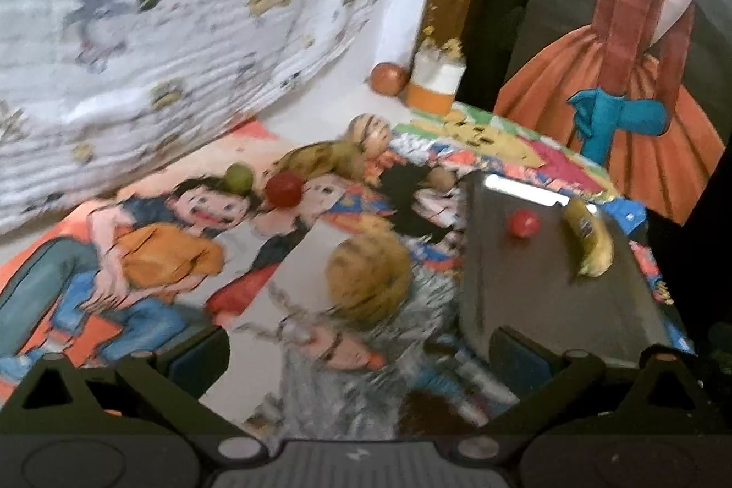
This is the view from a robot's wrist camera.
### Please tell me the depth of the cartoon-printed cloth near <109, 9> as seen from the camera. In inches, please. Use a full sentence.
The cartoon-printed cloth near <109, 9> appears at a camera distance of 7 in.

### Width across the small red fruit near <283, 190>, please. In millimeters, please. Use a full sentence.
For the small red fruit near <283, 190>, the width is 32 mm.

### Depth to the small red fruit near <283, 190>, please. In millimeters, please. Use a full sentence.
The small red fruit near <283, 190> is at a depth of 330 mm.

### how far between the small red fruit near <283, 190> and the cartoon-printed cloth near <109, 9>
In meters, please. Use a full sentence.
The small red fruit near <283, 190> and the cartoon-printed cloth near <109, 9> sit about 0.20 m from each other.

